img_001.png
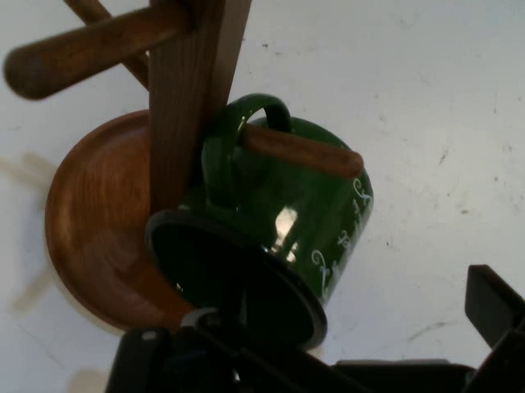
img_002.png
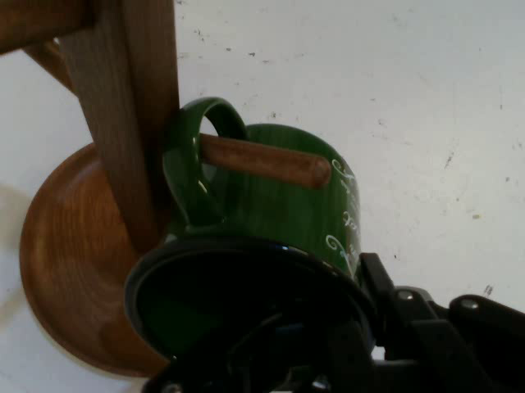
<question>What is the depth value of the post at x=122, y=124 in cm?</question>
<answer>14.8</answer>
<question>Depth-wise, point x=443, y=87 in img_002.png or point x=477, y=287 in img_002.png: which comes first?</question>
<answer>point x=477, y=287 in img_002.png</answer>
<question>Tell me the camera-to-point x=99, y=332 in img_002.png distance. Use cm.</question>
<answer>26.7</answer>
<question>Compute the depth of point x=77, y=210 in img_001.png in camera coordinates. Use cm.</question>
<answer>30.2</answer>
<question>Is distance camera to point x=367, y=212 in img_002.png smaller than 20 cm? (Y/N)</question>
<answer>N</answer>
